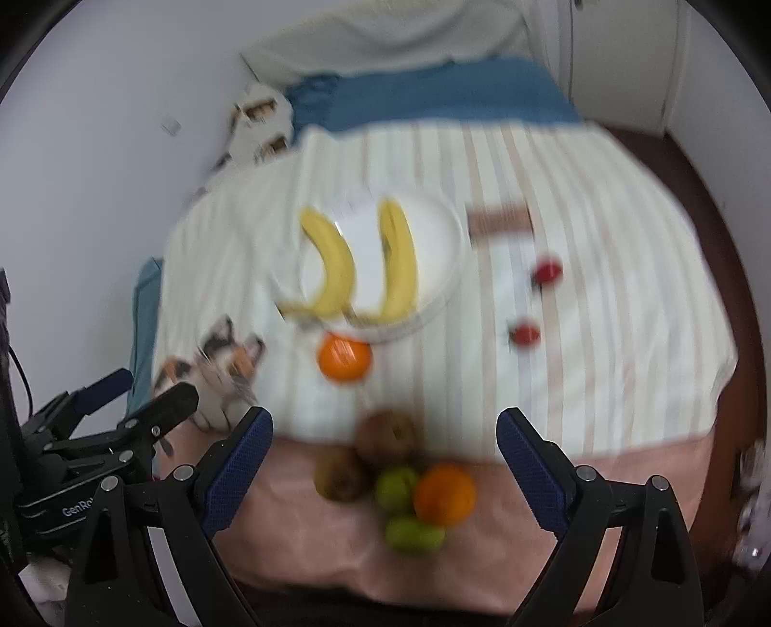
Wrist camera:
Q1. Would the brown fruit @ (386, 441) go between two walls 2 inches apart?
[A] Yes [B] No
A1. B

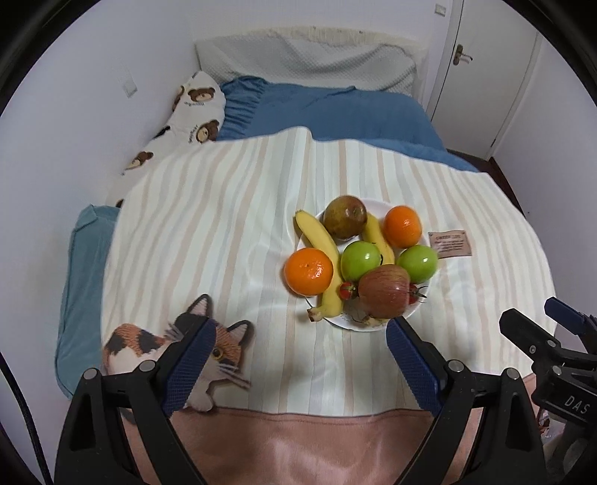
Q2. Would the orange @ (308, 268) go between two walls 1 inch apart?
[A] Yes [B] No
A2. B

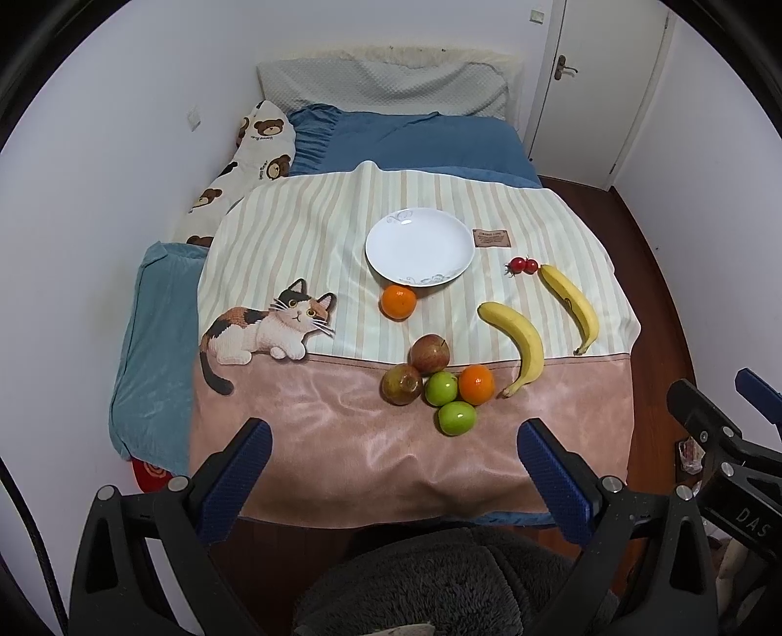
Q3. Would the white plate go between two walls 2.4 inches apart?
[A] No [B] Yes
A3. A

